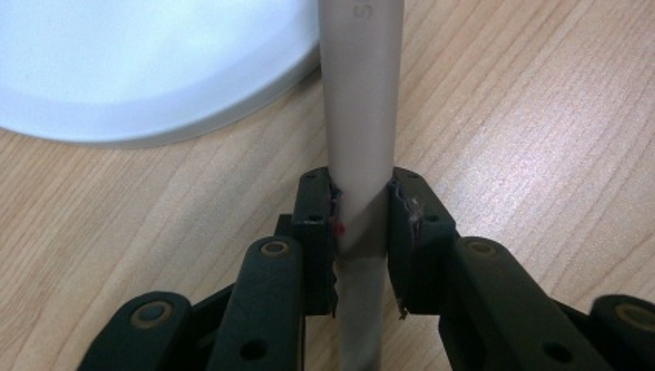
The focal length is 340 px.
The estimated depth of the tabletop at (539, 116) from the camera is 0.11 m.
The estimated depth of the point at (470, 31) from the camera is 0.11 m.
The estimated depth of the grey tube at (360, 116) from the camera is 0.08 m.
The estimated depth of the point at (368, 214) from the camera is 0.09 m.
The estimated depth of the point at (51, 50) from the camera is 0.11 m.
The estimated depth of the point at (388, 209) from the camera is 0.09 m.
